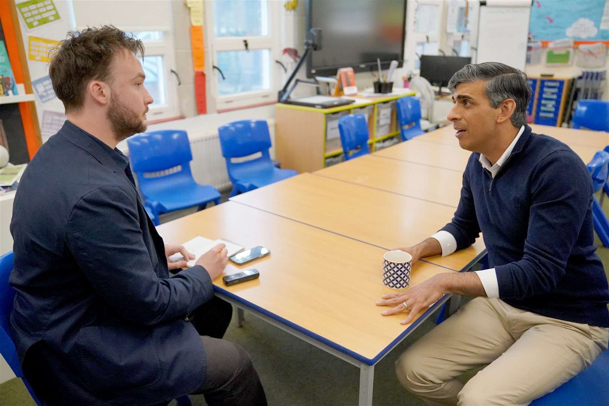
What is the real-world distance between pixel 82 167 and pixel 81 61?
28 centimetres

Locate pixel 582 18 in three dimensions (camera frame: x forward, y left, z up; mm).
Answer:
(5934, -3464, 2299)

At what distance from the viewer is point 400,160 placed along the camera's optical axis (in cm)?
304

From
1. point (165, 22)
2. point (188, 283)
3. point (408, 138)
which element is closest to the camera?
point (188, 283)

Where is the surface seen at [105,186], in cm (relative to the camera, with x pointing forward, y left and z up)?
(114, 47, 4)

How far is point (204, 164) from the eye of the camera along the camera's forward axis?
4.00 m

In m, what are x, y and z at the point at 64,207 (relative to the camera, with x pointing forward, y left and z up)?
(1.11, 0.56, -0.01)

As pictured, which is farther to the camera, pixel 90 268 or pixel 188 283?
pixel 188 283

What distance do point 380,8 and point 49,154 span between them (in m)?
4.68

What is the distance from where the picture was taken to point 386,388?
2.03m

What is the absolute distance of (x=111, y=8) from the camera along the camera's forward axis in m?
3.19

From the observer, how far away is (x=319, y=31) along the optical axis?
13.4 ft

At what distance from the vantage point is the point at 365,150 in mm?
3842

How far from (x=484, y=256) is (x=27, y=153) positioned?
2638 millimetres

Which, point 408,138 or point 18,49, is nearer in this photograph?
point 18,49

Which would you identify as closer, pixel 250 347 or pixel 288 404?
pixel 288 404

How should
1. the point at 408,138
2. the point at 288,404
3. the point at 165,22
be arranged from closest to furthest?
1. the point at 288,404
2. the point at 165,22
3. the point at 408,138

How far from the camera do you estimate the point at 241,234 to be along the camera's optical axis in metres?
1.92

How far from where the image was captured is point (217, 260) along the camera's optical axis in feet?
5.10

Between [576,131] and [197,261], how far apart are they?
11.4 feet

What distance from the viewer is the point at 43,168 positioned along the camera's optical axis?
1.18 metres

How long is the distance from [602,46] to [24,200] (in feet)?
22.1

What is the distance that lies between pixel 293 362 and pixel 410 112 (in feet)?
10.2
